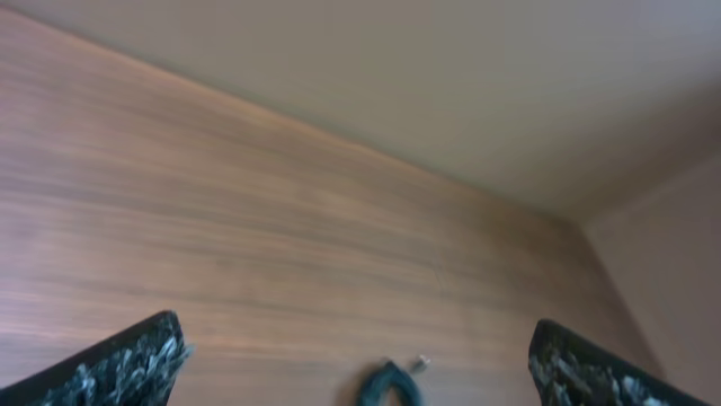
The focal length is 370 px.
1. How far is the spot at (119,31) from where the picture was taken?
The spot at (119,31) sits about 47.7 cm away.
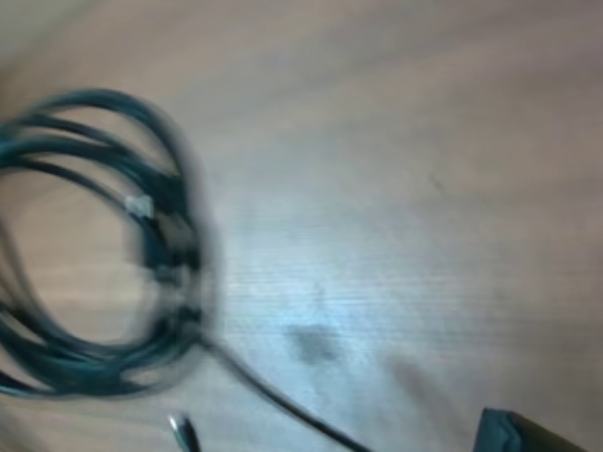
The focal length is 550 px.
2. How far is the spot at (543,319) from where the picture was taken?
The spot at (543,319) sits about 24.6 cm away.
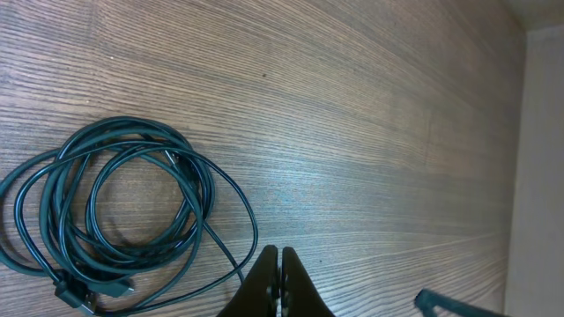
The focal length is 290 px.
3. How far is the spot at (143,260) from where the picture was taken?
The spot at (143,260) sits about 19.3 cm away.
